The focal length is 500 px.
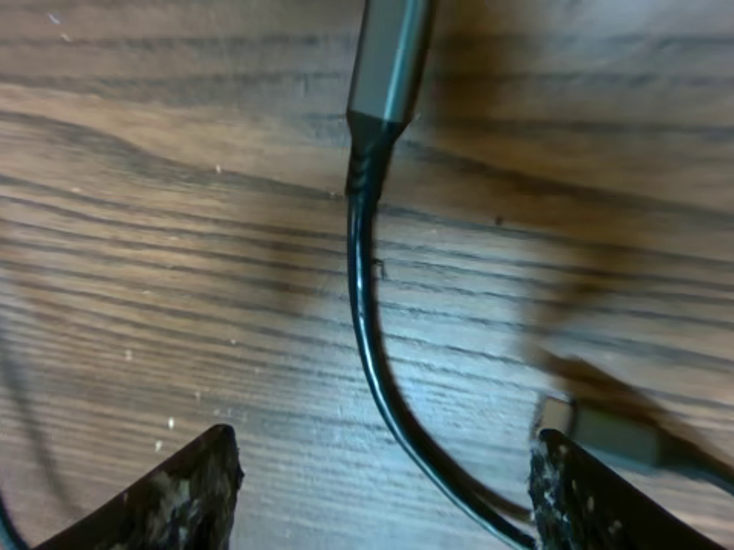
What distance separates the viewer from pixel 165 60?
0.096 meters

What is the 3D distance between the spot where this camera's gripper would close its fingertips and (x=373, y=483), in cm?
4.3

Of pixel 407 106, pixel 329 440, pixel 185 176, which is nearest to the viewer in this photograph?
pixel 407 106

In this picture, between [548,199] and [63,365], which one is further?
[63,365]

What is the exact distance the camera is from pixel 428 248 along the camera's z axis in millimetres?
101

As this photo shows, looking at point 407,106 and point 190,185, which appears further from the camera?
point 190,185

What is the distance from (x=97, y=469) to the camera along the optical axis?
151mm

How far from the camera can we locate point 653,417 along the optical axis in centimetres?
10.8

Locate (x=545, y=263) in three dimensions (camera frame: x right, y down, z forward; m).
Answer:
(0.036, -0.002, 0.098)

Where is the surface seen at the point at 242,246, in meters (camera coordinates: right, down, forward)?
(-0.027, -0.006, 0.110)

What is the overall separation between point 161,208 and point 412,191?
55mm

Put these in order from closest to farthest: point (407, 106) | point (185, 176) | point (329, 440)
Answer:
1. point (407, 106)
2. point (185, 176)
3. point (329, 440)

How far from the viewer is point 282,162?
100 mm

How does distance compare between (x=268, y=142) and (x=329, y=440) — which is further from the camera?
(x=329, y=440)

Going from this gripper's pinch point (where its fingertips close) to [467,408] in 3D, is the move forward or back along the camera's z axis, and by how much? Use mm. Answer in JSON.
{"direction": "forward", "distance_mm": 21}

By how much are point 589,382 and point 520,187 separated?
47mm

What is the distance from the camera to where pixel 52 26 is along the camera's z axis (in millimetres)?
97

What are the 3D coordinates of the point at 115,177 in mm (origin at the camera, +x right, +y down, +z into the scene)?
(-54, -21, 108)

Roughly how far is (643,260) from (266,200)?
0.076 meters

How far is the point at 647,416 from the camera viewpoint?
10.8 cm

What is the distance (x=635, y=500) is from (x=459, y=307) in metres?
0.050

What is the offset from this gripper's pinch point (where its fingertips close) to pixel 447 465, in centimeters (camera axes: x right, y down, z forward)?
(1.7, 1.4, 3.0)

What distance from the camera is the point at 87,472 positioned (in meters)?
0.153

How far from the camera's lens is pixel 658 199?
8.9cm

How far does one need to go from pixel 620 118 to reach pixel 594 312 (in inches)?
1.52

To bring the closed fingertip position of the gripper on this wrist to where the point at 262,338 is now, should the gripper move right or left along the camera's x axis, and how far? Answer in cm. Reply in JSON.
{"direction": "left", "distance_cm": 2.8}

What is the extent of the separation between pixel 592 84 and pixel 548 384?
63 millimetres
